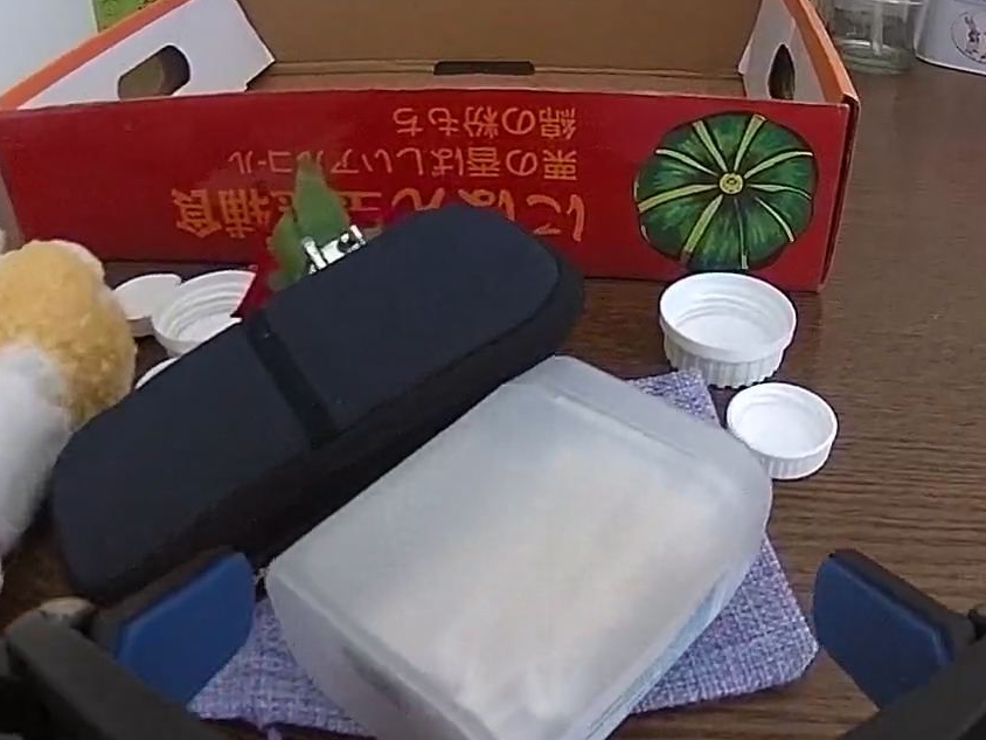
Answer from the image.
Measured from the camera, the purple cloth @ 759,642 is 17.3 cm away.
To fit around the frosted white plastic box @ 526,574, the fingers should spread 8.8 cm.
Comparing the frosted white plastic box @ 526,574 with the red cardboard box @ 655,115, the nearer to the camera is the frosted white plastic box.
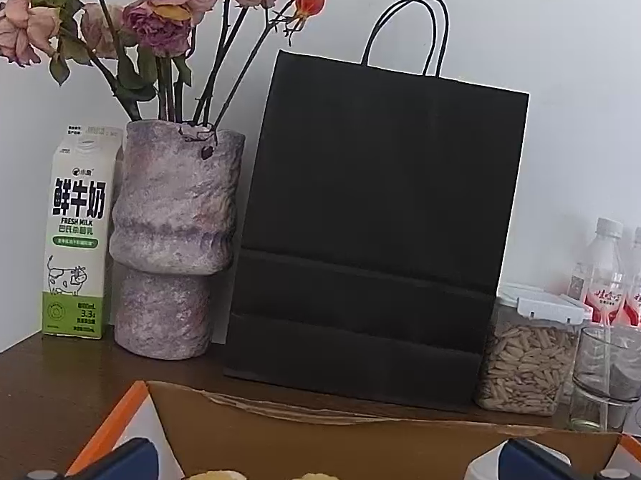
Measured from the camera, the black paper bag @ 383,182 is 49.2 cm away.
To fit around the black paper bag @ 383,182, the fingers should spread 24.6 cm.
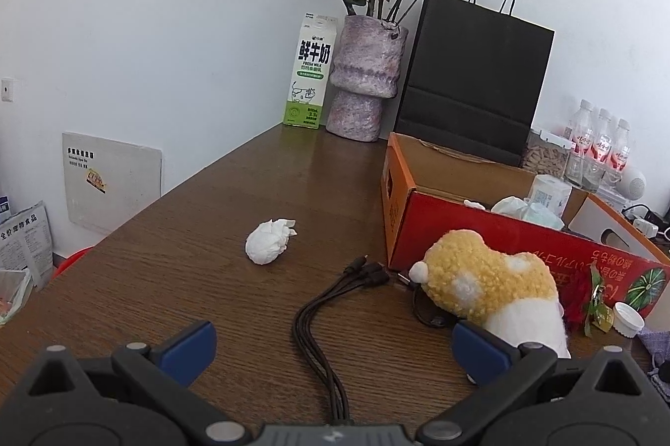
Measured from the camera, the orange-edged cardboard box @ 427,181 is 48.8 cm away.
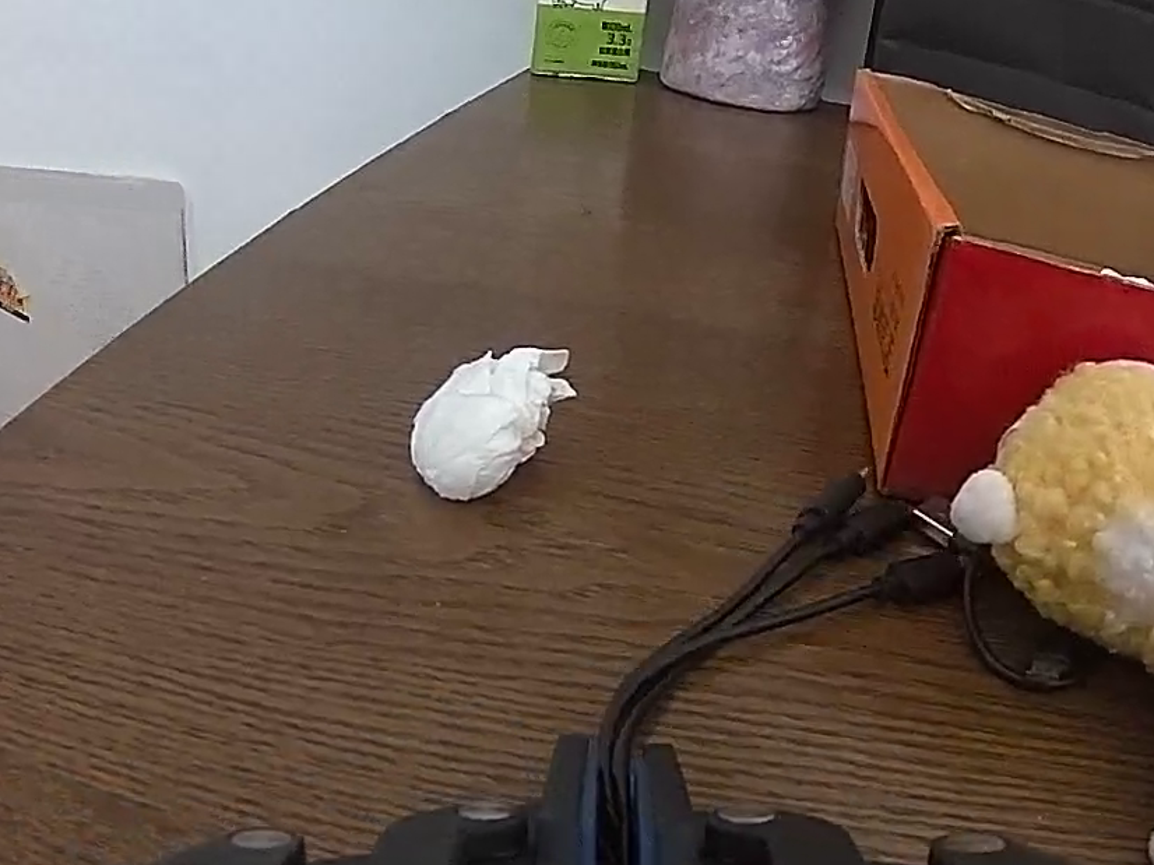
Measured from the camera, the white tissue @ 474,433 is 23.1 cm away.
